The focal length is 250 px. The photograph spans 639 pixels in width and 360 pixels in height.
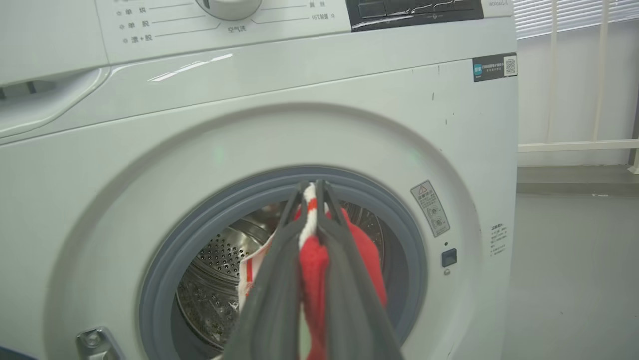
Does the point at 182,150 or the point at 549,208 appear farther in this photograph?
the point at 549,208

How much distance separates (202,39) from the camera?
18.9 cm

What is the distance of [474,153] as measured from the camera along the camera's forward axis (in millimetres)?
279

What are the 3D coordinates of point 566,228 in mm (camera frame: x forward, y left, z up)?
(1018, -1080, -239)

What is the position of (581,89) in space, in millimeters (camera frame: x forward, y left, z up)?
(1366, -1562, 495)

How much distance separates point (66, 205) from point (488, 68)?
41.6 cm

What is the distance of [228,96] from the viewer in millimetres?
200

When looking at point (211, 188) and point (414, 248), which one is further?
point (414, 248)

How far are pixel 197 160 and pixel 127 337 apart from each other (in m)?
0.20

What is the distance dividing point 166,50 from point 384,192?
0.796 feet

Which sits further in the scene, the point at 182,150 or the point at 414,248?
the point at 414,248

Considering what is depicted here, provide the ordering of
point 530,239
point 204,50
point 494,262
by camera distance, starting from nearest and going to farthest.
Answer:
point 204,50
point 494,262
point 530,239

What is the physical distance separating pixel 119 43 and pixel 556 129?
6.940 feet

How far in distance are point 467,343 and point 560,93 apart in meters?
1.80

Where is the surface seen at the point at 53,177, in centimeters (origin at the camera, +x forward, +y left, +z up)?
(18.2, 20.3, -0.3)

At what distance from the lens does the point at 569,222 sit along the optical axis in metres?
1.05

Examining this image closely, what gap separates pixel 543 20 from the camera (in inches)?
53.11

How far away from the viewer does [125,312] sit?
0.779ft

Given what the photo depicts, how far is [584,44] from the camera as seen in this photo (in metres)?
1.30

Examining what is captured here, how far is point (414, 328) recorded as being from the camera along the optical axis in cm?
35.0

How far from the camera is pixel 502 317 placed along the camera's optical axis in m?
0.37

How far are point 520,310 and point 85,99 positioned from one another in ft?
3.54

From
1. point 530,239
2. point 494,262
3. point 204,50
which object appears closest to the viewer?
point 204,50
